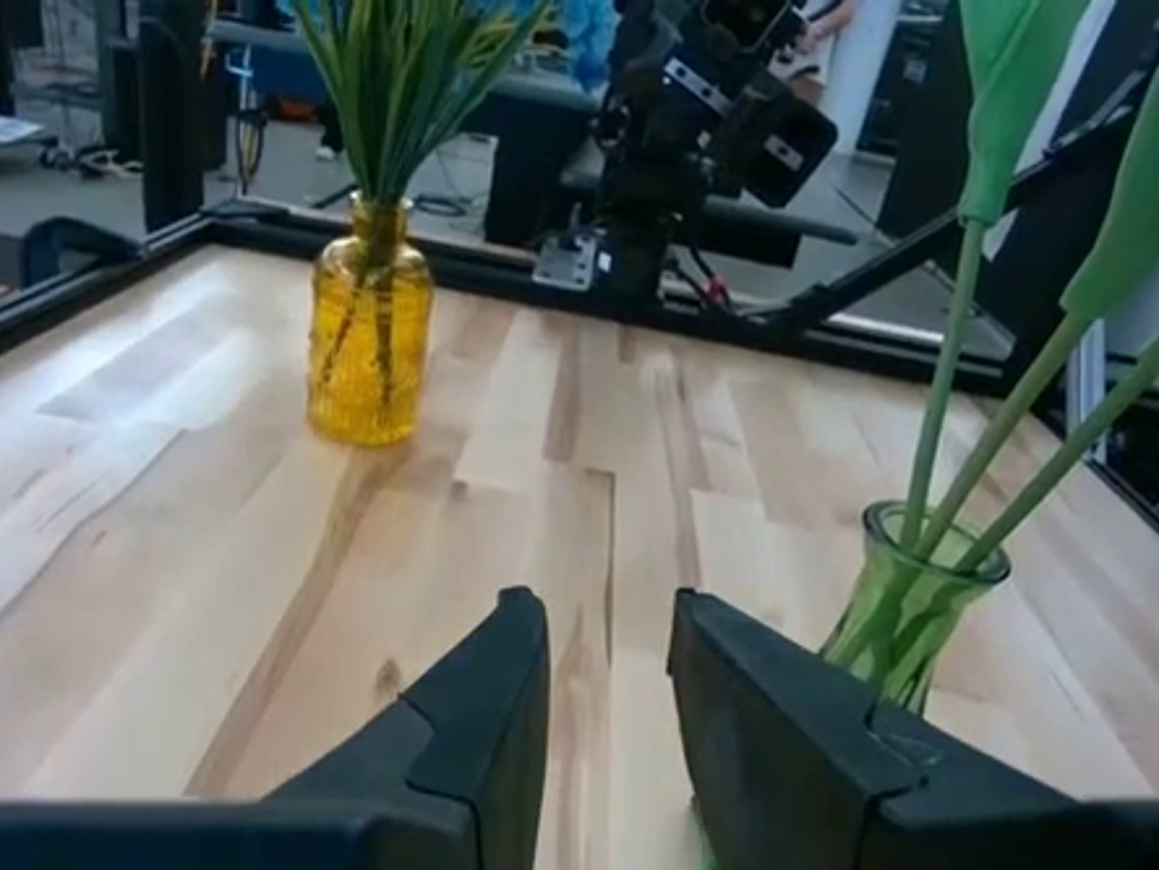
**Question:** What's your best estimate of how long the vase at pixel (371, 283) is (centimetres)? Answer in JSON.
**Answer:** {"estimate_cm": 12.7}

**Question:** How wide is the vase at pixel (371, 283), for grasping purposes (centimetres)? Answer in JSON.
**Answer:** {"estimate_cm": 5.9}

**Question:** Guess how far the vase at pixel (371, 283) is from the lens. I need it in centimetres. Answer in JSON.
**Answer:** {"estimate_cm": 43.6}

